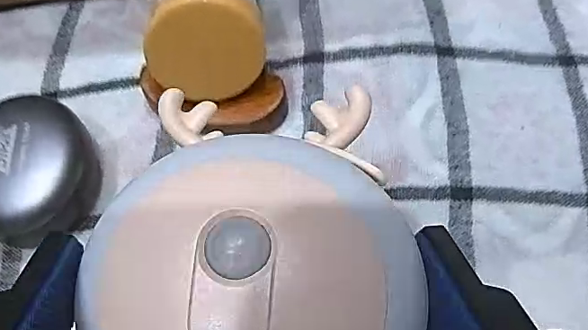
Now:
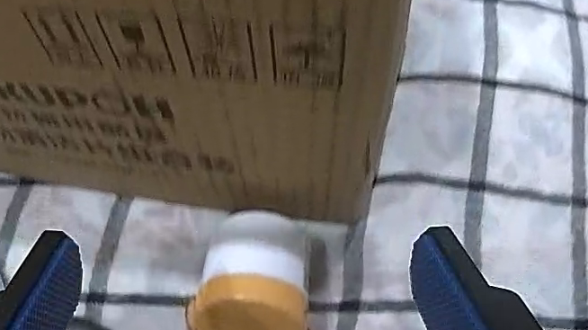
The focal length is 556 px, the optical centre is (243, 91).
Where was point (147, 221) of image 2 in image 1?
[98, 21]
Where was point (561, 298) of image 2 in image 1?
[536, 35]
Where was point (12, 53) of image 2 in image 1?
out of view
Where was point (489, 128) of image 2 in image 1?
out of view
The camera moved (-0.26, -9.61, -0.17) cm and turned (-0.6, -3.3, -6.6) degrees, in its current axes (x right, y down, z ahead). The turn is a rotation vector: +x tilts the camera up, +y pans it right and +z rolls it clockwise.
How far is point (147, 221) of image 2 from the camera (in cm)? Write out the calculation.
In image 1: (98, 21)
Lens distortion: small
Without the rotation = (98, 21) rotated by (0.6, 3.3, 6.6) degrees = (141, 2)
Shift in y = 2 - 221 = -219 px
Pixels from centre = 2 - 91 = -89 px
Depth = (focal length * move down - pixels from centre * move ahead) / shift = (556 * (-9.61) - (-89) * (-0.17)) / (-219) = (-5343.16 - 15.13) / (-219) = -5358.29 / (-219) = 24.5 cm
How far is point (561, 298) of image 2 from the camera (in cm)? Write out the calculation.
In image 1: (536, 35)
Lens distortion: too large to triangulate
Depth by eye ≈ 19.4 cm
